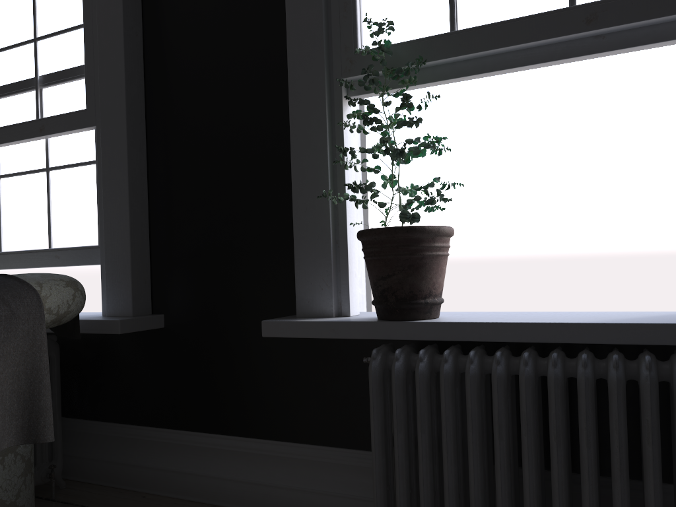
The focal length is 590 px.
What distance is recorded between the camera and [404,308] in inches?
84.0

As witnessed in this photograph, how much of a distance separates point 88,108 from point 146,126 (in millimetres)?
326

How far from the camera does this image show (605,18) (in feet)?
6.56

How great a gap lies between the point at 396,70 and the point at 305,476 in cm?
176

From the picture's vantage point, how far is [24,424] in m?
1.91

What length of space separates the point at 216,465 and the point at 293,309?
0.88 meters

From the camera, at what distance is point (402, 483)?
204cm

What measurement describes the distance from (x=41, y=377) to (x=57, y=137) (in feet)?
5.95

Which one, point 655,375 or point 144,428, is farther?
point 144,428

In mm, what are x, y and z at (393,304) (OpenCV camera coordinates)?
(203, 144, 2134)

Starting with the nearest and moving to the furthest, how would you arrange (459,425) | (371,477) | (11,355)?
(11,355), (459,425), (371,477)

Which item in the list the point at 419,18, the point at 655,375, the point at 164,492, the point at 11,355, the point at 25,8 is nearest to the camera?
the point at 655,375

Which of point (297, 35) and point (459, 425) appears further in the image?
point (297, 35)

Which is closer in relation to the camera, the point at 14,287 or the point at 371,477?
the point at 14,287

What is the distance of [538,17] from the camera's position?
6.87ft

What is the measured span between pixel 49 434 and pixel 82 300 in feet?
1.74

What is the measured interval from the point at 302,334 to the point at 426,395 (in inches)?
22.2

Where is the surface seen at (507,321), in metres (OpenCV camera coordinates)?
(0.58, 0.19, 2.00)

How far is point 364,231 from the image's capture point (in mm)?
2166

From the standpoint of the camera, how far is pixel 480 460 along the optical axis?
6.34 ft

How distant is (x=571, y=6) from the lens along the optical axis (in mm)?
2054

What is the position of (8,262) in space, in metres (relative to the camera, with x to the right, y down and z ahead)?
(-1.93, -0.02, 3.42)

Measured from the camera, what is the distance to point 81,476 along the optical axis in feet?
10.5
